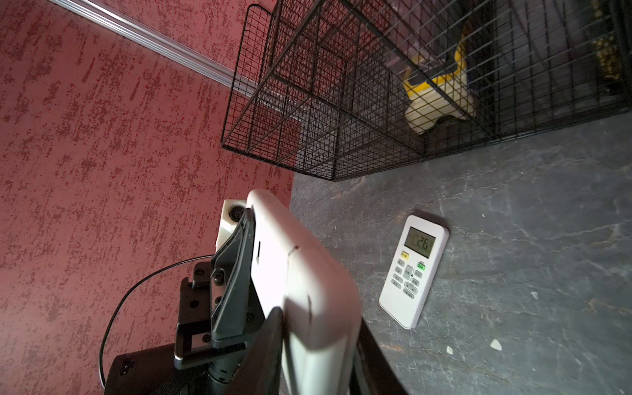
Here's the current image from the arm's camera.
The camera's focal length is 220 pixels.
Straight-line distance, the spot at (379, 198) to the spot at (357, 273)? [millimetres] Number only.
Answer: 127
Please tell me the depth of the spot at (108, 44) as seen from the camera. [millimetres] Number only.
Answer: 529
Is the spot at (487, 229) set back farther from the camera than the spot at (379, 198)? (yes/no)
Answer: No.
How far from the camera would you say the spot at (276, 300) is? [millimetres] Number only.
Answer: 101
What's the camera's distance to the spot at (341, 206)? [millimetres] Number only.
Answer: 464
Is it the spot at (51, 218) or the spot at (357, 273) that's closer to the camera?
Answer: spot at (357, 273)
